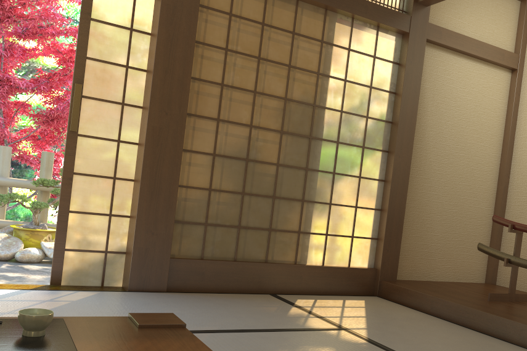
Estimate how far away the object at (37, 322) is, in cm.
125.9
